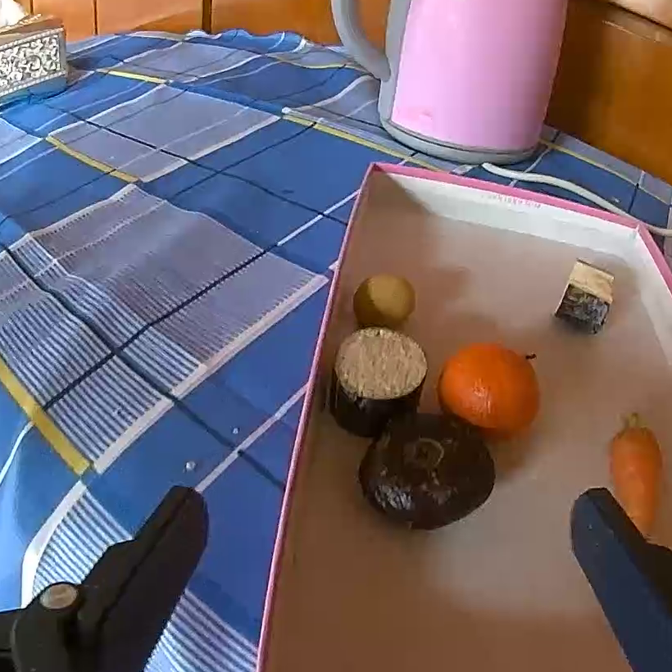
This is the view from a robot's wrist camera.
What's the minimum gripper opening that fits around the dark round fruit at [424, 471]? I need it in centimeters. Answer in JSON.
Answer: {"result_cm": 4.3}
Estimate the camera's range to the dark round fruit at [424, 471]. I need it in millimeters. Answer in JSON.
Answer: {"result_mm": 158}
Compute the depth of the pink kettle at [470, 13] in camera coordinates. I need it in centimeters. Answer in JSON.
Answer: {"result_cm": 29.9}
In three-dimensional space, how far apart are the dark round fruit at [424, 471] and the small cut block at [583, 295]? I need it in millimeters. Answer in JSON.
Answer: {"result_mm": 132}
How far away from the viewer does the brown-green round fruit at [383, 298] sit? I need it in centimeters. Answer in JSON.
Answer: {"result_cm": 21.9}
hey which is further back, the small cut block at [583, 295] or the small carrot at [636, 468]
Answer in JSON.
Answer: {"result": "small cut block"}
